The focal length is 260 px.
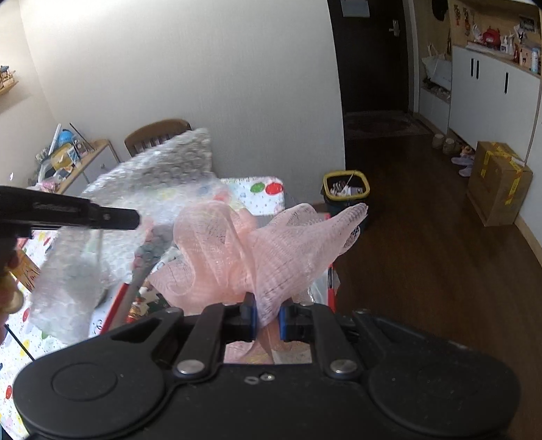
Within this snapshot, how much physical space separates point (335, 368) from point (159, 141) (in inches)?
56.22

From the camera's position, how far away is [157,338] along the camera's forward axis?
0.065 m

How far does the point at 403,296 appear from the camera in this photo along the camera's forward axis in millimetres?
1045

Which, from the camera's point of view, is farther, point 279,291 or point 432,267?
point 432,267

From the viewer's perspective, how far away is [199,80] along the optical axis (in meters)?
1.064

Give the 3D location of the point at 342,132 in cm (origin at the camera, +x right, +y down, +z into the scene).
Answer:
(35.9, -44.6, 123.2)

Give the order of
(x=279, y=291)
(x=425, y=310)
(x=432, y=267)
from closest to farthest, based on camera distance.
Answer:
(x=279, y=291) → (x=425, y=310) → (x=432, y=267)

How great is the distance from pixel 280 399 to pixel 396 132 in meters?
2.632

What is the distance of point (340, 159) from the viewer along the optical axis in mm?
1336

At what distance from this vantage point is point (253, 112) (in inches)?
46.43

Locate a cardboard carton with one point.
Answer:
(499, 182)

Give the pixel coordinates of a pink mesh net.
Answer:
(260, 245)

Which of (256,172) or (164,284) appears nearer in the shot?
(164,284)

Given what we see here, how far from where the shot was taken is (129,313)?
29.5 cm

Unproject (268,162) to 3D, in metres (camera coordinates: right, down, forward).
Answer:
(-0.013, -0.307, 1.359)

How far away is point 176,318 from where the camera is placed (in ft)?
0.263

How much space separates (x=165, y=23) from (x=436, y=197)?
1.853 meters

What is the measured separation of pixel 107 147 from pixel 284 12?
115.7 centimetres

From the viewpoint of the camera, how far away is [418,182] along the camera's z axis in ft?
5.342

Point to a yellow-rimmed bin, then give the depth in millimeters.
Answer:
(345, 189), 1308 millimeters
